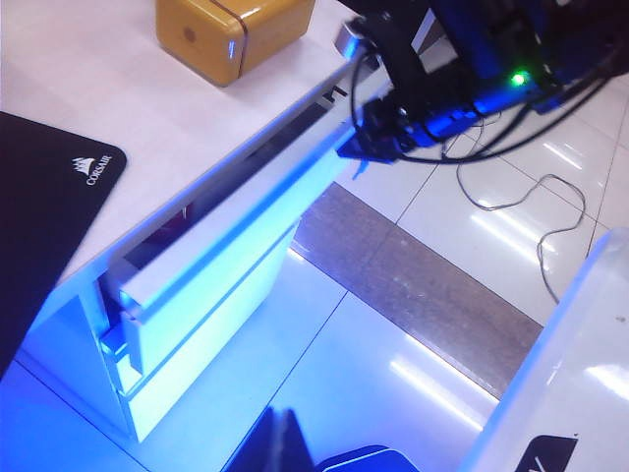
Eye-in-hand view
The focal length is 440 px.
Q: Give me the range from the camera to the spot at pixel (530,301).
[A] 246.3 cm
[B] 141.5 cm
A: B
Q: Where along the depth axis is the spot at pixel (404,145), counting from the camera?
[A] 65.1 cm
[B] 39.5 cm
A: B
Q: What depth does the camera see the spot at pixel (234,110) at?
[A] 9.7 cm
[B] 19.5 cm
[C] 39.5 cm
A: C
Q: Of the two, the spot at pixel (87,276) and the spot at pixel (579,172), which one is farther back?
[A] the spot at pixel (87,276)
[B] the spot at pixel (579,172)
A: B
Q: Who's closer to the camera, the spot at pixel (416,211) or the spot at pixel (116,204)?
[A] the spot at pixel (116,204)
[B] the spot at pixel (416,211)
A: A
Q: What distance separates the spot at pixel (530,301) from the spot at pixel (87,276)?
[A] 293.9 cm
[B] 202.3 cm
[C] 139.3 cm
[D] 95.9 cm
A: C
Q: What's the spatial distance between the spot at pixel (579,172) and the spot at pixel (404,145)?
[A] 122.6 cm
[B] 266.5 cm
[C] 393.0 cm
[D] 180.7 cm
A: D
